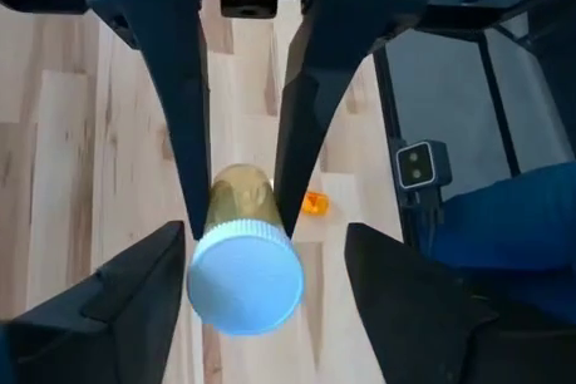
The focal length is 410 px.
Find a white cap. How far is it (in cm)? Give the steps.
Pixel: (246, 269)
Edge pixels: (245, 218), (245, 334)
Apparent span = 334 − 218 = 116 px
Real span ≈ 2.6 cm
Depth = focal length × real span ÷ apparent span = 410 × 2.6 ÷ 116 = 9.2 cm
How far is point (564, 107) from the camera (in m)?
2.009
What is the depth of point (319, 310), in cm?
37.5
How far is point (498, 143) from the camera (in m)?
1.853
